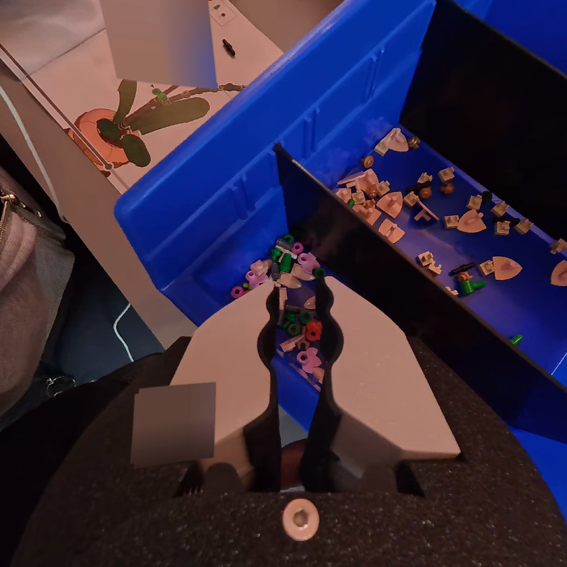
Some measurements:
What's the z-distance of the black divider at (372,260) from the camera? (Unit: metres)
0.14 m.
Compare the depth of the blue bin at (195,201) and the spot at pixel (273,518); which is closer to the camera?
The spot at pixel (273,518).
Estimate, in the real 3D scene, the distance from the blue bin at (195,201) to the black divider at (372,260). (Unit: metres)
0.08 m.
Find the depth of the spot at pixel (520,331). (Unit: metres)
0.18 m.
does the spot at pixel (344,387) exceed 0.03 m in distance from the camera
Yes.
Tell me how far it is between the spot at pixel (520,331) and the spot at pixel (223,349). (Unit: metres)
0.19 m.
